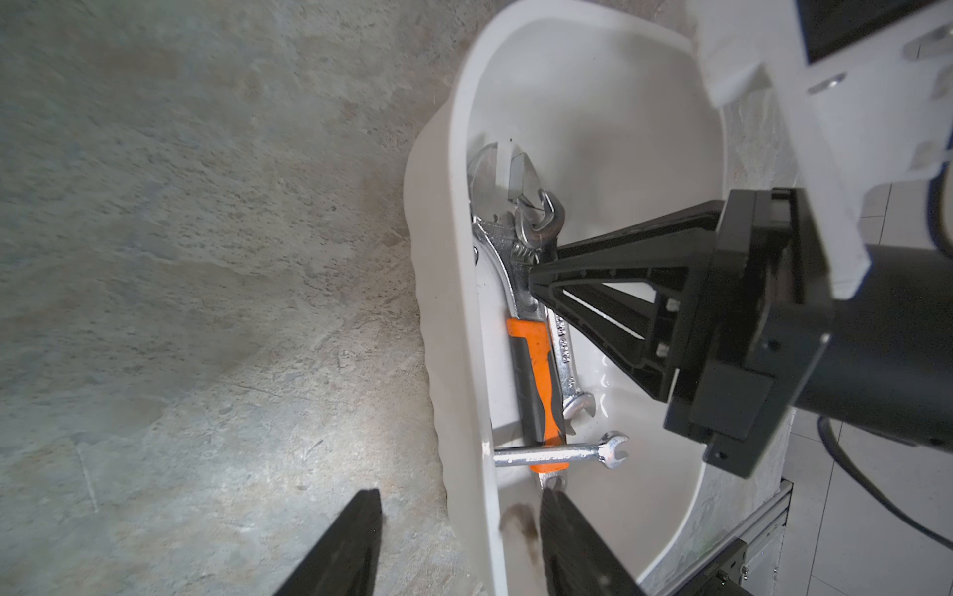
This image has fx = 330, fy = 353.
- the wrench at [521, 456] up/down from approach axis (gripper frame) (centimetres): down 7
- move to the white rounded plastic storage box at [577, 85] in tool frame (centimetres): right 5 / up 10 / forward 11
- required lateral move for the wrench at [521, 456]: right
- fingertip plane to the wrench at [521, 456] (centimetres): 7
